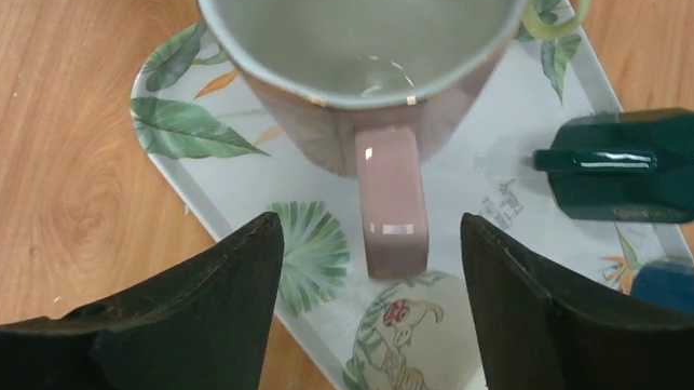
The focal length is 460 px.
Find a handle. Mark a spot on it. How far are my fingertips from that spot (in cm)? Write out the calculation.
Where the fingertips would meet: at (357, 228), depth ≈ 14.9 cm
Handle: at (395, 220), depth ≈ 10.5 cm
Ahead = object depth - fingertip depth = 10.5 - 14.9 = -4.4 cm
Right of the fingertips ≈ 1.0 cm
Down from the fingertips ≈ -0.7 cm
Straight-line distance = √(ahead² + right² + down²) = √((-4.4)² + 1.0² + (-0.7)²) = 4.6 cm
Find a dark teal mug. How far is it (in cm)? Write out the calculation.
Position in the image: (658, 166)
Opposite edges: (641, 112), (650, 222)
Size in pixels = √((650 - 641)² + (222 - 112)²) = 110 px
Real size ≈ 7.4 cm
Distance from the camera = focal length · real size / size in pixels = 460 · 7.4 / 110 = 30.9 cm
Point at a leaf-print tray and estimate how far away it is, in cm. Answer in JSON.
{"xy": [223, 153], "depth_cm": 26.9}
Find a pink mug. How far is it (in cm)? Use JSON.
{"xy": [363, 48], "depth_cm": 16.2}
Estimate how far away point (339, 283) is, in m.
0.295
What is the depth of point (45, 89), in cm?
23.7
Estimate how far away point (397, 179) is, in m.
0.107
